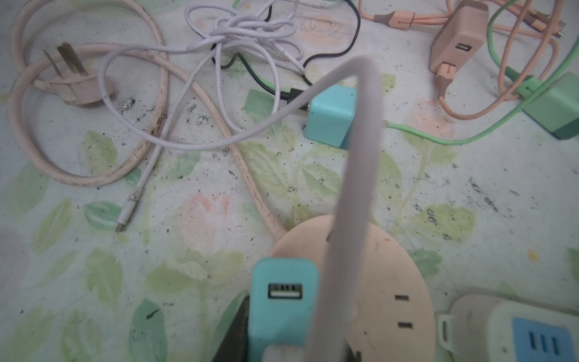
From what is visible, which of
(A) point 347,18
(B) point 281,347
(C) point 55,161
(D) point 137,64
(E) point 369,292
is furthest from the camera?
(A) point 347,18

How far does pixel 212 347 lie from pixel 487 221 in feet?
0.737

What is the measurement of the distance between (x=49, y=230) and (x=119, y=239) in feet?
0.166

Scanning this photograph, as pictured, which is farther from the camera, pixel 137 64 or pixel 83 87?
pixel 137 64

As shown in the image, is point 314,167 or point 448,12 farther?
point 448,12

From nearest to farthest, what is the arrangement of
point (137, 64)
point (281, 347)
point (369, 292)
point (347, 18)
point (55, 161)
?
1. point (281, 347)
2. point (369, 292)
3. point (55, 161)
4. point (137, 64)
5. point (347, 18)

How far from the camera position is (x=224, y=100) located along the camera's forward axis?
18.9 centimetres

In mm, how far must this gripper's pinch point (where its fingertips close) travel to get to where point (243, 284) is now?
55

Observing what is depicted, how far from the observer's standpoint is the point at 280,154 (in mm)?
174

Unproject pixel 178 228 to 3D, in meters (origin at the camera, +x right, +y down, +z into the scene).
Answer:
(-0.079, 0.026, 0.150)

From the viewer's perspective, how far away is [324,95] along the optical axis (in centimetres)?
14.4

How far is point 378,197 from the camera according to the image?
0.166 m

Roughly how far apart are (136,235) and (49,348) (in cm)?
7.5

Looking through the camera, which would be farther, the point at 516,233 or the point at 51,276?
the point at 516,233

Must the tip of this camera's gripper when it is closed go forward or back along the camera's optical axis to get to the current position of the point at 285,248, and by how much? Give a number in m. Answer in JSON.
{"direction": "forward", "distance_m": 0.027}

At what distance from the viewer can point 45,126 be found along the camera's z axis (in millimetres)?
172

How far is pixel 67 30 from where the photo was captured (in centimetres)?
20.7

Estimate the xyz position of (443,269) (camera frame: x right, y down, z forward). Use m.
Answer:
(0.119, 0.054, 0.151)

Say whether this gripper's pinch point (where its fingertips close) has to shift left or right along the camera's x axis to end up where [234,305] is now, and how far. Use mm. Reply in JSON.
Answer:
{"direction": "left", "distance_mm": 32}

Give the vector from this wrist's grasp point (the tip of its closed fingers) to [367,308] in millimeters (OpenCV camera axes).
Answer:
(47, 10, 18)

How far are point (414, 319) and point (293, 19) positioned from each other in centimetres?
28.2

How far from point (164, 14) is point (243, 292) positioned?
0.280m

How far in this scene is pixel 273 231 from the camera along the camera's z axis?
149mm

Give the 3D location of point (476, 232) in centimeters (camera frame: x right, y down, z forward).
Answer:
(15.4, 3.0, 16.1)

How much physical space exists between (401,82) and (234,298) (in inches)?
9.49

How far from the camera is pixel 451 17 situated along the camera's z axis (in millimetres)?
199

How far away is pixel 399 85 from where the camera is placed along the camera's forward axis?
20.5 centimetres
